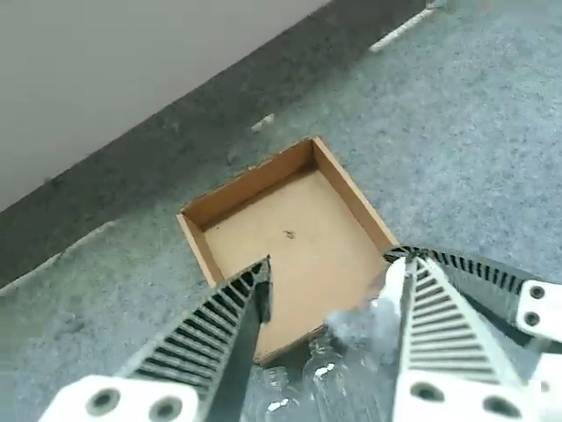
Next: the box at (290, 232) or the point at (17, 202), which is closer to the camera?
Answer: The box at (290, 232), it seems.
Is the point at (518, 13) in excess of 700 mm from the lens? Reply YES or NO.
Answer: NO
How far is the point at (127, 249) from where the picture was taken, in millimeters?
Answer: Roughly 411 mm.
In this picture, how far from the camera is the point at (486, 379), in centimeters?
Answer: Somewhere near 7.9 cm.
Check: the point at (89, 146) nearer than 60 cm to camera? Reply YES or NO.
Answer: YES
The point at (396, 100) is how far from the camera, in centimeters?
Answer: The camera is 42.8 cm from the point at (396, 100).
